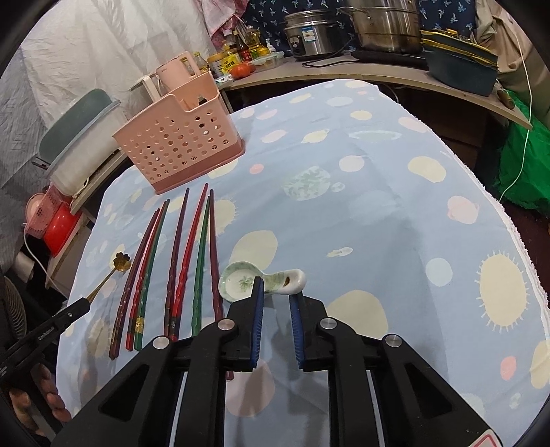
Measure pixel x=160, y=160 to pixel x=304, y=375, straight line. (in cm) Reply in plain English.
approx 34.7 centimeters
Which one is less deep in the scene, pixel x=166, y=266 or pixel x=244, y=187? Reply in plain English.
The nearer one is pixel x=166, y=266.
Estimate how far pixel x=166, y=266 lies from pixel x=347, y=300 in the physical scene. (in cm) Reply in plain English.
That's roughly 20.2 centimeters.
